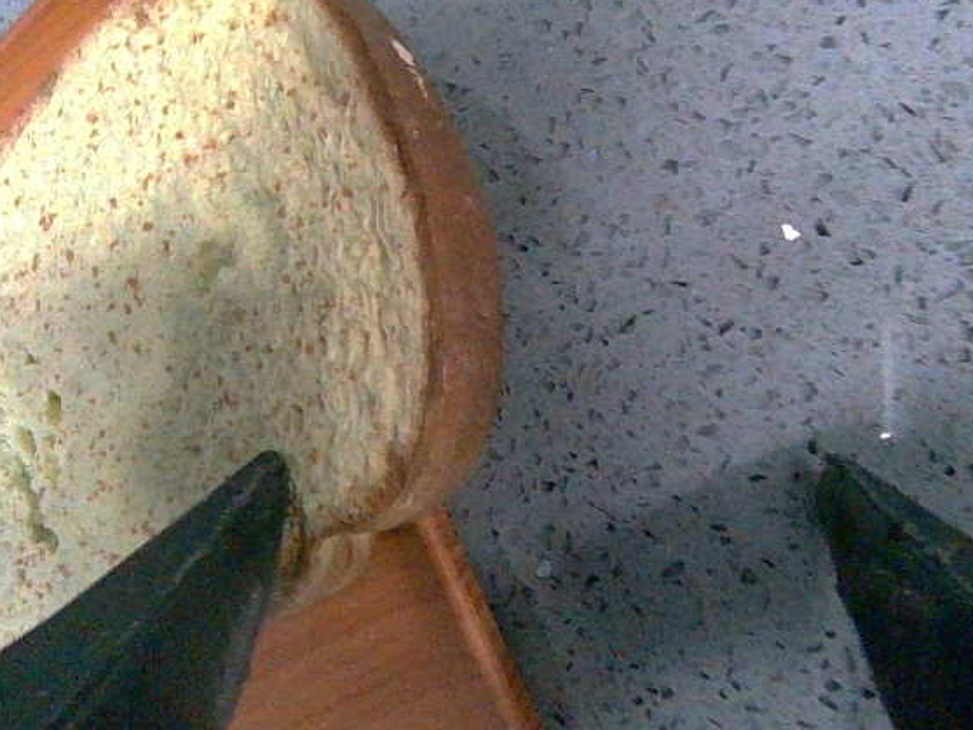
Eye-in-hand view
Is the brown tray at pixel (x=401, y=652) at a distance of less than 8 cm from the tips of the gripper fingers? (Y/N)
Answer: Y
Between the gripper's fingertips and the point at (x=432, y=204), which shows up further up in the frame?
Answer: the point at (x=432, y=204)
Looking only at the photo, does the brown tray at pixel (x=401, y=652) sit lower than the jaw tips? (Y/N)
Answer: Y
